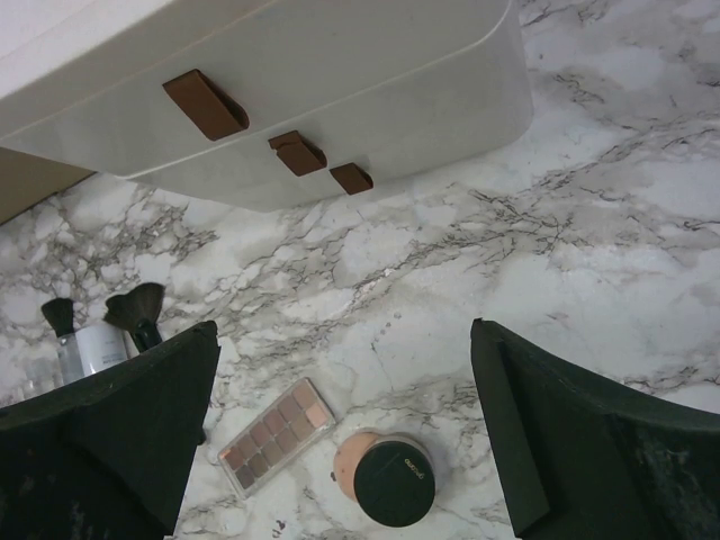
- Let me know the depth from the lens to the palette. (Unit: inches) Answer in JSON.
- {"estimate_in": 16.1}
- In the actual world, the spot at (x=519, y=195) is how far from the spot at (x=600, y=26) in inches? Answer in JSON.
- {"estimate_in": 5.2}
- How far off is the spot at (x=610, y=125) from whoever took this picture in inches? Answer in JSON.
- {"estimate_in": 12.2}
